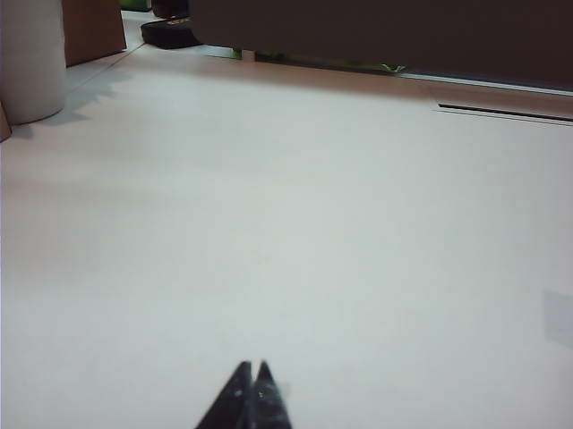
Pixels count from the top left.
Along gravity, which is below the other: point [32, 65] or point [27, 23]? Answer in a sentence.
Point [32, 65] is lower.
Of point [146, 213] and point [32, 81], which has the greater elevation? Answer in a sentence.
It's point [32, 81].
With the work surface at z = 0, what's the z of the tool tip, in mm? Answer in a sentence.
I'd estimate 127 millimetres.
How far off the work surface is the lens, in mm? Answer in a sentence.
The camera is at 214 millimetres.
